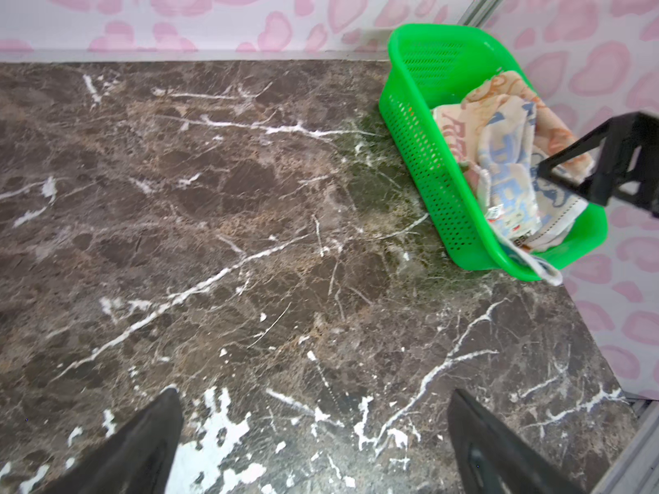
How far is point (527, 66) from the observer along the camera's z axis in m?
0.546

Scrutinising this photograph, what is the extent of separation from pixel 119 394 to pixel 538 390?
52.4cm

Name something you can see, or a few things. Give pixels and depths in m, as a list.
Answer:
- green basket (427,140): 0.389 m
- towels (508,171): 0.378 m

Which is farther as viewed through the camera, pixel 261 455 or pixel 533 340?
pixel 533 340

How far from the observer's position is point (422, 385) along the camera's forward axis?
353 mm

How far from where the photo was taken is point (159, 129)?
0.329 metres

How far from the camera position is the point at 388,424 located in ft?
1.056

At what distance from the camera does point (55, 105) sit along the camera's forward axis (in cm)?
29.2

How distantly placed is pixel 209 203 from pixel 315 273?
15.0 centimetres

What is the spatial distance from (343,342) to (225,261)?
0.164 m

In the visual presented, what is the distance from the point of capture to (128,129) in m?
0.314

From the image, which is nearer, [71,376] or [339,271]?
[71,376]

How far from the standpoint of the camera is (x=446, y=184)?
1.246 feet

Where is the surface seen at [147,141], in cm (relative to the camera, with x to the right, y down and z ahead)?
(-21.8, -11.8, 31.9)

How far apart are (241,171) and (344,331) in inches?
8.98

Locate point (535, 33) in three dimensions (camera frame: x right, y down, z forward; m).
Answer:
(0.369, -0.358, 0.523)

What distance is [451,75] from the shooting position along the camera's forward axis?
0.522m

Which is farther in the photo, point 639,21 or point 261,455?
point 639,21
